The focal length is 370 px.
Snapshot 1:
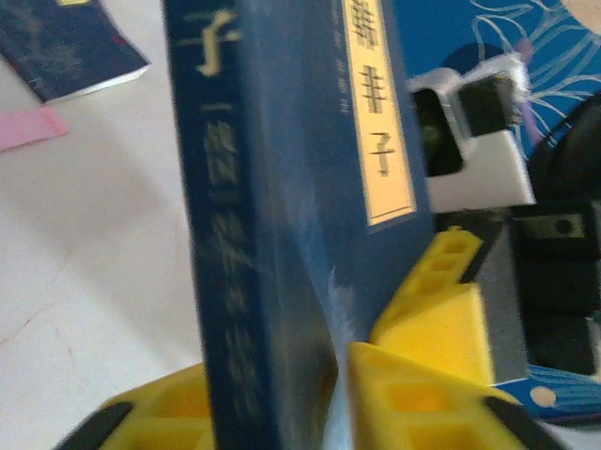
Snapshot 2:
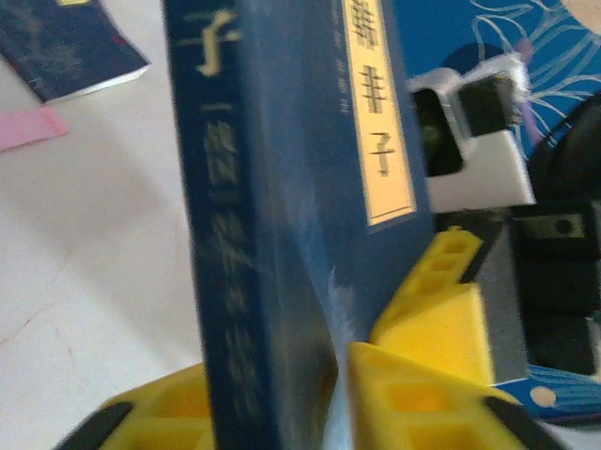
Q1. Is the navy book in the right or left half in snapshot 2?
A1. Left

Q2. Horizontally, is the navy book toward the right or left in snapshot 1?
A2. Left

